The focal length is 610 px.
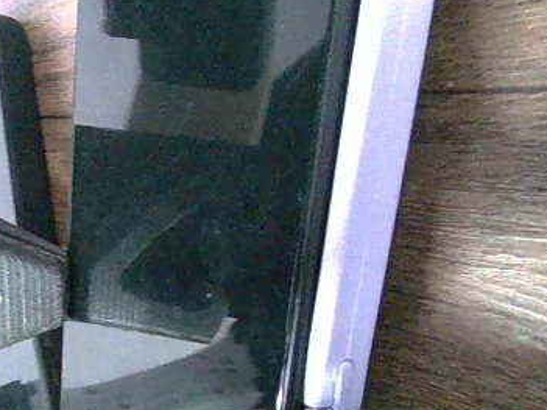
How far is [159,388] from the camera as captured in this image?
115 millimetres

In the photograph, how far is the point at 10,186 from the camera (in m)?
0.175

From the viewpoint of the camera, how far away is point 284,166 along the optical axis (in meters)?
0.089

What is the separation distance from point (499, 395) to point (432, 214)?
2.7 cm

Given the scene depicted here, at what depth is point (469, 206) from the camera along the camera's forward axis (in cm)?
9.2

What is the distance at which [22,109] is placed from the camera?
6.97 inches

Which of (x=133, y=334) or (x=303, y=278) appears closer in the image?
(x=303, y=278)

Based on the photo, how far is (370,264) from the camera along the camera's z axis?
0.088 metres

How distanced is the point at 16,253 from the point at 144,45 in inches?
2.10

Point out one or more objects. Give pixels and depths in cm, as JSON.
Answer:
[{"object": "phone", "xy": [200, 166], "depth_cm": 10.2}]

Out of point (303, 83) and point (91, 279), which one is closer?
point (303, 83)

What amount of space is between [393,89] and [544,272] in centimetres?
3.1

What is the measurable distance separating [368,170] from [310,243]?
13mm

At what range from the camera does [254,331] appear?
95 mm

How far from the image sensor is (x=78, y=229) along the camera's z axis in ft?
0.436

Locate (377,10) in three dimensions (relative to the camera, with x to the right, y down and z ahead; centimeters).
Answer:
(1.3, -2.4, 8.0)

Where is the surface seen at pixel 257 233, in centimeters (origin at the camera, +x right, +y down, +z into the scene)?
(-0.3, 0.4, 9.3)

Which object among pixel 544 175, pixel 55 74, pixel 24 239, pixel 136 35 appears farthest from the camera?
pixel 55 74
